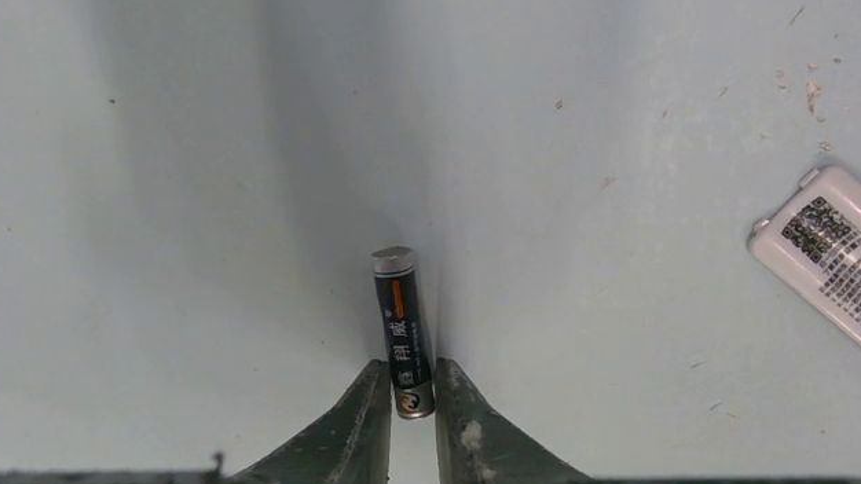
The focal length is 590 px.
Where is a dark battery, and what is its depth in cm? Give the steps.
Pixel: (403, 325)
Edges: (384, 336), (427, 328)
Apparent size = √((427 - 384)² + (336 - 328)²) = 44 px
Real size ≈ 1.1 cm
Distance = focal length × real size / apparent size = 590 × 1.1 / 44 = 14.8 cm
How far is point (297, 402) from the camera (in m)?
0.16
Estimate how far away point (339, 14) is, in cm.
12.4
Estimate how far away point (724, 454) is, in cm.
15.1
